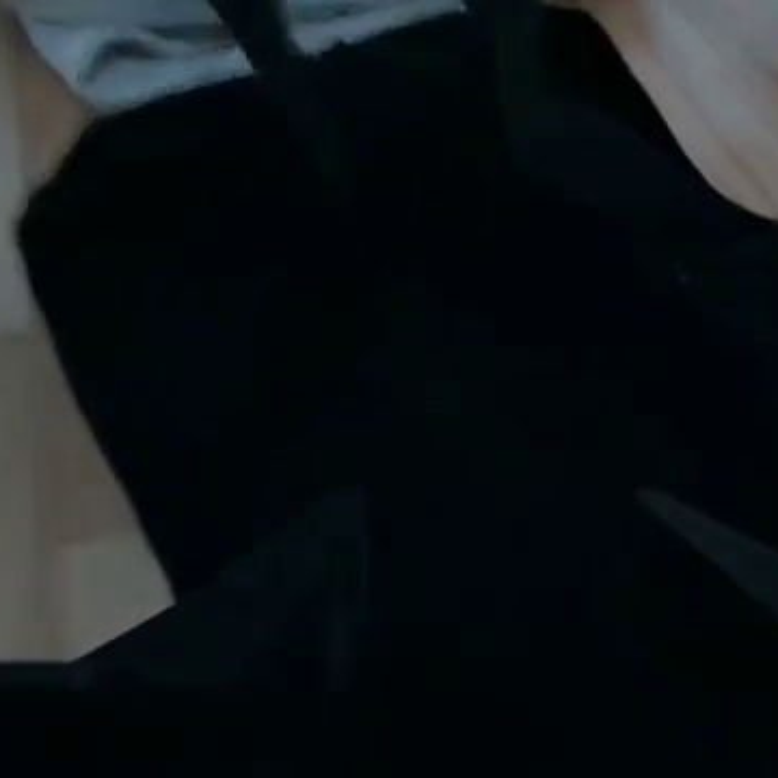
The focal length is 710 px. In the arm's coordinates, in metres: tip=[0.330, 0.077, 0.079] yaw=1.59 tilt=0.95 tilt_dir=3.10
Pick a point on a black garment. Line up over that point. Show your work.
Black garment: pixel (398, 364)
Spot straight below the gripper: (441, 649)
Offset right in the picture ≈ -0.013 m
Offset up in the picture ≈ 0.087 m
Picture right, in the arm's axes = (cos(yaw), sin(yaw)) = (cos(1.59), sin(1.59)) = (-0.019, 1.000)
Picture up, in the arm's axes = (-sin(yaw), cos(yaw)) = (-1.000, -0.019)
Move = offset right · picture right + offset up · picture up = -0.013 · (-0.019, 1.000) + 0.087 · (-1.000, -0.019) = (-0.087, -0.015) m
New position = tip + move = (0.330, 0.077) + (-0.087, -0.015) = (0.243, 0.062) m
Distance to move = √((-0.087)² + (-0.015)²) = 0.088 m
Lined up to begin with (within 0.02 m)? 0.088 ≥ 0.02, so no
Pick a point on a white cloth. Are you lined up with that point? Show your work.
White cloth: pixel (135, 50)
Spot straight below the gripper: (441, 649)
Offset right in the picture ≈ -0.125 m
Offset up in the picture ≈ 0.226 m
Picture right, in the arm's axes = (cos(yaw), sin(yaw)) = (cos(1.59), sin(1.59)) = (-0.019, 1.000)
Picture up, in the arm's axes = (-sin(yaw), cos(yaw)) = (-1.000, -0.019)
Move = offset right · picture right + offset up · picture up = -0.125 · (-0.019, 1.000) + 0.226 · (-1.000, -0.019) = (-0.224, -0.129) m
New position = tip + move = (0.330, 0.077) + (-0.224, -0.129) = (0.106, -0.052) m
Distance to move = √((-0.224)² + (-0.129)²) = 0.258 m
Lined up (within 0.02 m)? 0.258 ≥ 0.02, so no
